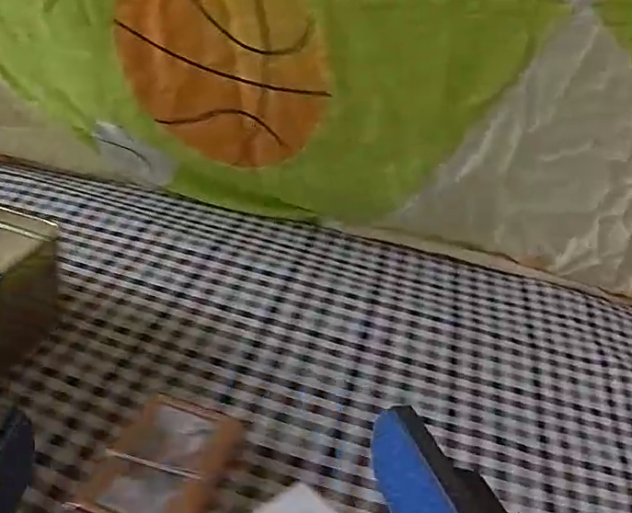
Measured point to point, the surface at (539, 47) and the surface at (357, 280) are 20 cm apart.
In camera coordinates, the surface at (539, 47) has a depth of 34 cm.
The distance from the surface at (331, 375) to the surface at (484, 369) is 10 cm.
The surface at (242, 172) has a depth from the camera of 40 cm.
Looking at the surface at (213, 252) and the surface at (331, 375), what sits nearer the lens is the surface at (331, 375).
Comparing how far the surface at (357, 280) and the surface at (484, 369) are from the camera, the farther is the surface at (357, 280).
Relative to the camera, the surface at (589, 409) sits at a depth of 30 cm.
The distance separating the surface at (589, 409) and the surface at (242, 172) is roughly 28 cm.
